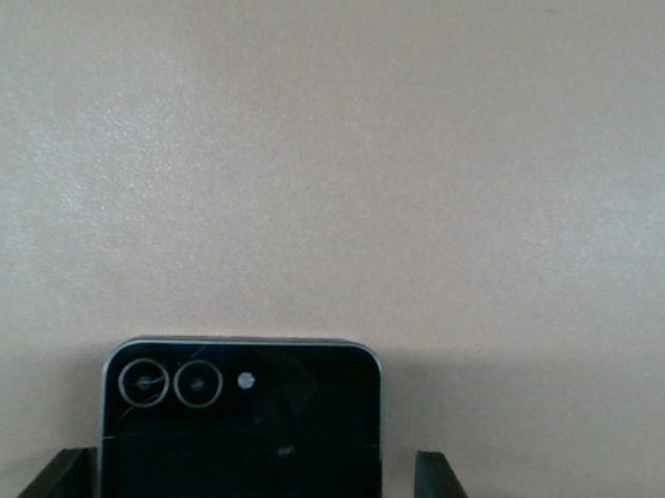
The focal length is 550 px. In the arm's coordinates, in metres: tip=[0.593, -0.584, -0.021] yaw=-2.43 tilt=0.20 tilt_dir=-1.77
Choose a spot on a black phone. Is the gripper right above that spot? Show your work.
Black phone: pixel (240, 471)
Spot straight below the gripper: (255, 463)
Gap right in the picture ≈ -0.005 m
Gap up in the picture ≈ 0.006 m
Picture right, in the arm's axes = (cos(yaw), sin(yaw)) = (cos(-2.43), sin(-2.43)) = (-0.757, -0.653)
Picture up, in the arm's axes = (-sin(yaw), cos(yaw)) = (0.653, -0.757)
Move = gap right × picture right + gap up × picture up = -0.005 × (-0.757, -0.653) + 0.006 × (0.653, -0.757) = (0.008, -0.001) m
New position = tip + move = (0.593, -0.584) + (0.008, -0.001) = (0.601, -0.585) m
Distance to move = √(0.008² + (-0.001)²) = 0.008 m
Lined up (within 0.02 m)? 0.008 < 0.02, so yes
